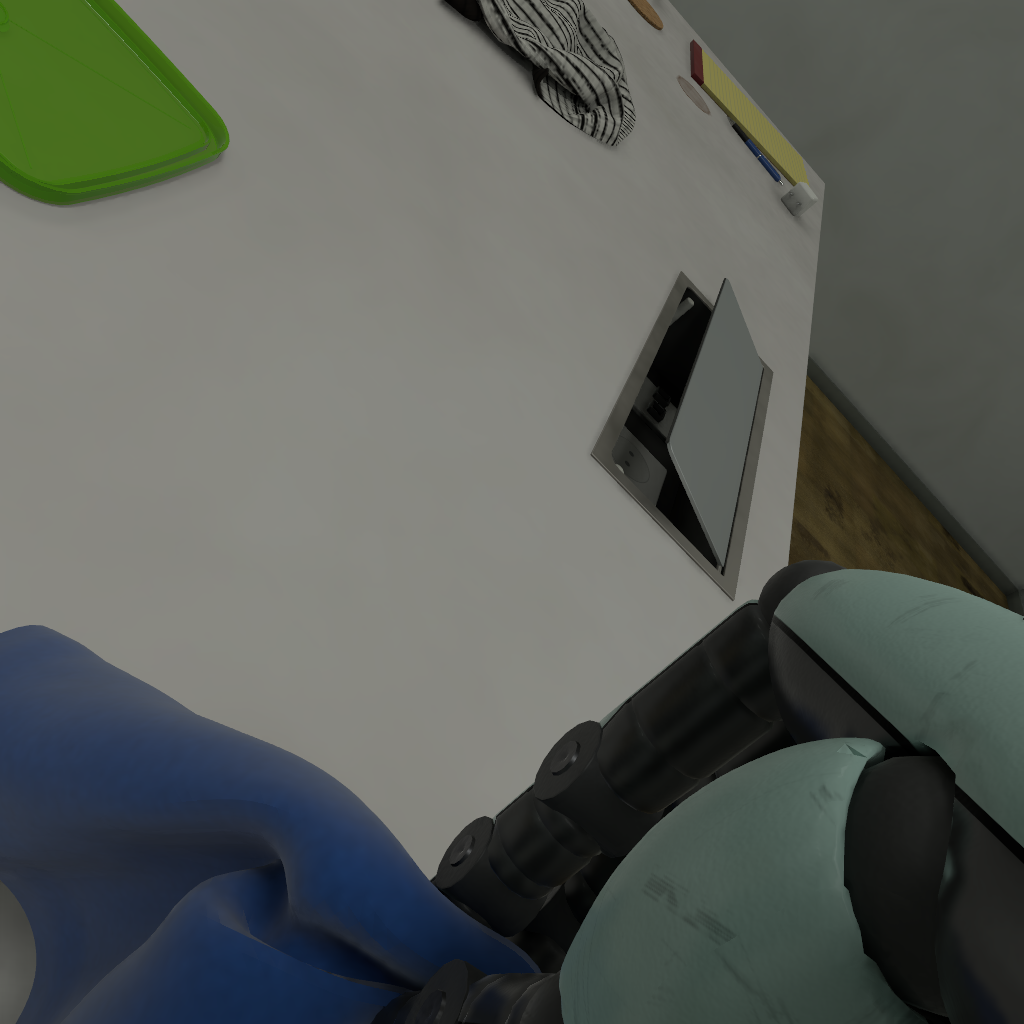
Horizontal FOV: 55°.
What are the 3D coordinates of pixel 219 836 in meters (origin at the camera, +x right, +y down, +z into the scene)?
(-0.047, 0.052, 0.157)

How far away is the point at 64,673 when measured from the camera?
7.73 inches

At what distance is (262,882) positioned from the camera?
149mm

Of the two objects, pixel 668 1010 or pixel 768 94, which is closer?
pixel 668 1010

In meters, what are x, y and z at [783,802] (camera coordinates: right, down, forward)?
(0.021, 0.023, 0.076)

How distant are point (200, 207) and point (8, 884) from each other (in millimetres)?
373

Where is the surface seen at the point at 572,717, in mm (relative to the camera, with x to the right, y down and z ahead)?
(30, 100, 477)

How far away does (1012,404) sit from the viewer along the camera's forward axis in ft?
12.15

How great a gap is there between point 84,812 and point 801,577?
0.12m

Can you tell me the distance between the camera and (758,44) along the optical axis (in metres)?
3.35

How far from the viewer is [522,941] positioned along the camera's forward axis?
145mm

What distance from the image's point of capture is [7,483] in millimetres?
337

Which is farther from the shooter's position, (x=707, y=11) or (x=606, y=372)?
(x=707, y=11)

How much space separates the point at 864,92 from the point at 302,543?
3.50m

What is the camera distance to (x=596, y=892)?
0.14m

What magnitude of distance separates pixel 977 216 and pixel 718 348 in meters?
3.10

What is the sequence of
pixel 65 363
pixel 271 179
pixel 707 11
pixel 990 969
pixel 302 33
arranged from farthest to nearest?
1. pixel 707 11
2. pixel 302 33
3. pixel 271 179
4. pixel 65 363
5. pixel 990 969

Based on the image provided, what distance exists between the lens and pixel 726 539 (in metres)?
0.70

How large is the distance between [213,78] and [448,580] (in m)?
0.34

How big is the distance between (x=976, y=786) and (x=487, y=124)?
2.766 ft

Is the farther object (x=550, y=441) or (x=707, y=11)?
(x=707, y=11)

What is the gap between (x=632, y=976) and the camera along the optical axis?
8.1cm

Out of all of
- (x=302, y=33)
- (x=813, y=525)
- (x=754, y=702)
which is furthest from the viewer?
(x=813, y=525)
